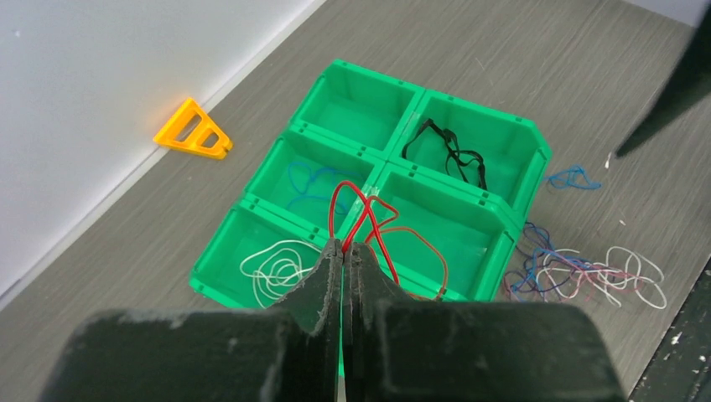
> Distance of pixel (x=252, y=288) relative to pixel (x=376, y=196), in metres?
About 0.21 m apart.
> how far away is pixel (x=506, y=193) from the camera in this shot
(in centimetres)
Depth: 49 cm.
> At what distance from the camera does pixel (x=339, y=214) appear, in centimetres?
Somewhere near 52 cm.
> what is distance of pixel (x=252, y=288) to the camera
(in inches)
Roughly 19 in.
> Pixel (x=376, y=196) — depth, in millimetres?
Roughly 436 mm from the viewpoint.
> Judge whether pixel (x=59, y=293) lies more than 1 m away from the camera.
no
